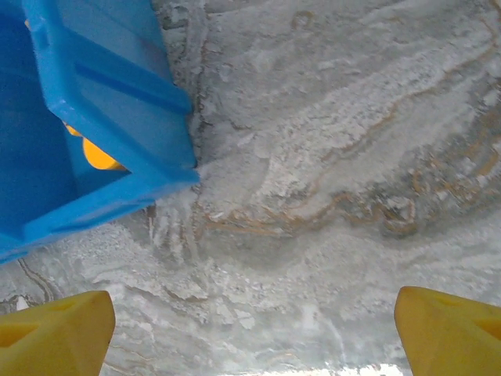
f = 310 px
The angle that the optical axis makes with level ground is 67 degrees.
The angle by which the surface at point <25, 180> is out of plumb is 1 degree.
